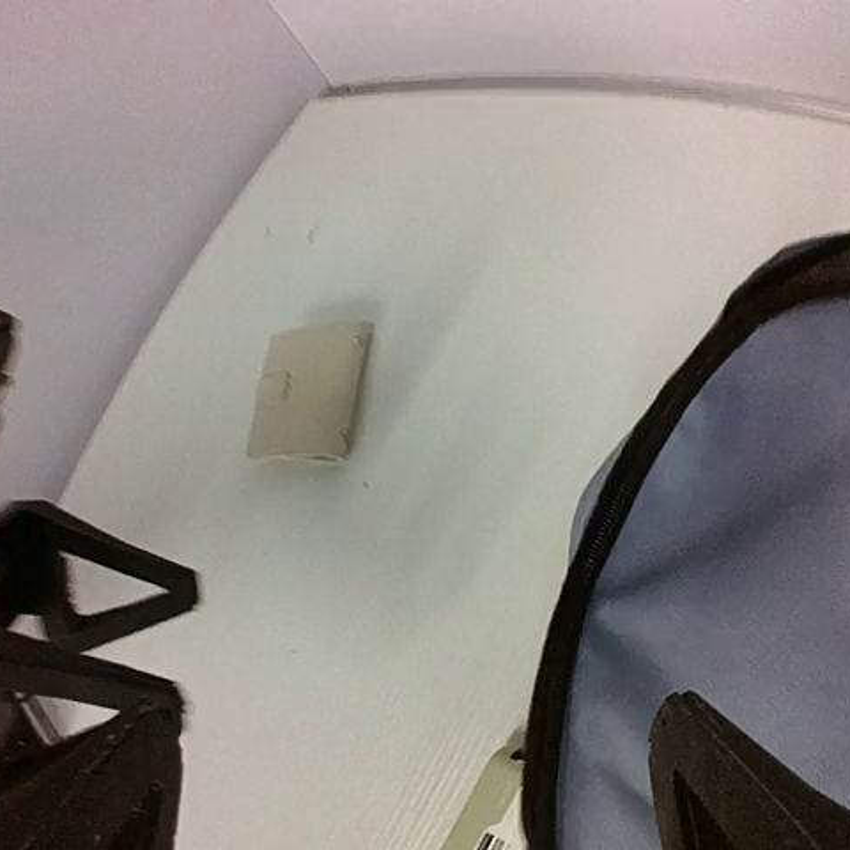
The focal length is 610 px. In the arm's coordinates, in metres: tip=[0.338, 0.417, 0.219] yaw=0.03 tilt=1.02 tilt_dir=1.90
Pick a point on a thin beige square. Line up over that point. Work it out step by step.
Thin beige square: at (312, 388)
Spot straight below the gripper: (590, 719)
Offset right in the picture: about -0.179 m
Offset up in the picture: about 0.223 m
Picture right, in the arm's axes = (cos(yaw), sin(yaw)) = (cos(0.03), sin(0.03)) = (1.000, 0.030)
Picture up, in the arm's axes = (-sin(yaw), cos(yaw)) = (-0.030, 1.000)
Move = offset right * picture right + offset up * picture up = -0.179 * (1.000, 0.030) + 0.223 * (-0.030, 1.000) = (-0.186, 0.218) m
New position = tip + move = (0.338, 0.417) + (-0.186, 0.218) = (0.152, 0.635) m
Distance to move = sqrt((-0.186)^2 + 0.218^2) = 0.287 m
Lined up before the move (within 0.02 m)? 0.287 >= 0.02, so no
